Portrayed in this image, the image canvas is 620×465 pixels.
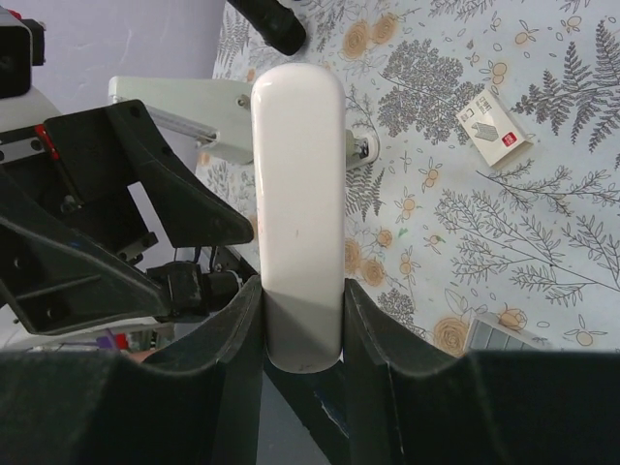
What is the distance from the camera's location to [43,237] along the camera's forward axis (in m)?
0.168

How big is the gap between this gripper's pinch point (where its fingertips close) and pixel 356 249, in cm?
27.1

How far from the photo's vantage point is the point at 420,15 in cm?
35.0

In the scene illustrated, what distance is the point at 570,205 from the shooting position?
25.7 centimetres

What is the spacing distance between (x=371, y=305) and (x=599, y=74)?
0.250 metres

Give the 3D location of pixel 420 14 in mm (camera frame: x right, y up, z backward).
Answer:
(103, 207, -350)

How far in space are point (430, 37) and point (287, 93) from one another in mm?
298

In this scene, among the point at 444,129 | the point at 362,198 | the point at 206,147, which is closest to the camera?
the point at 444,129

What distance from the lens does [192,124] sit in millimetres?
510

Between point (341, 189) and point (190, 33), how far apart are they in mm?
714

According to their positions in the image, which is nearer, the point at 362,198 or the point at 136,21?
the point at 362,198

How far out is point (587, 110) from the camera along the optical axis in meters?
0.249

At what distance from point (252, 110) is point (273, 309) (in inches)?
2.46

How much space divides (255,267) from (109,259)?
0.418m

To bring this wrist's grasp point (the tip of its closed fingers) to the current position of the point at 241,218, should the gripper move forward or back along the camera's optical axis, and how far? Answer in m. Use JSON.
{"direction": "forward", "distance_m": 0.077}

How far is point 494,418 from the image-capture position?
0.100 ft

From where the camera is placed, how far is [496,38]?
29.5 cm

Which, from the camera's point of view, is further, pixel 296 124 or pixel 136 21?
pixel 136 21

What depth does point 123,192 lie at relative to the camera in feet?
0.815

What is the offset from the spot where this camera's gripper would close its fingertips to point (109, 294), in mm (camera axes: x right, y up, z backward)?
(-93, -8, -29)

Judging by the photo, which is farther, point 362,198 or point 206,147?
point 206,147

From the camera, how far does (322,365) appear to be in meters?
0.133

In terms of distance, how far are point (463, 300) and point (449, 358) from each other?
26.8 centimetres

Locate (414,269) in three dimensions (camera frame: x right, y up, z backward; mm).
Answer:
(97, -31, -357)

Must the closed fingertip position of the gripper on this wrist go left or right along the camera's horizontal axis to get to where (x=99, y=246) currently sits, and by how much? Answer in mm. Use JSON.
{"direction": "left", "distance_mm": 96}

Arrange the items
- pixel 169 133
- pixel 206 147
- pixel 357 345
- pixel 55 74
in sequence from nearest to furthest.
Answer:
pixel 357 345 → pixel 206 147 → pixel 55 74 → pixel 169 133

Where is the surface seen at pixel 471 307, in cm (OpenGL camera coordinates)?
(13.3, -5.8, -31.3)
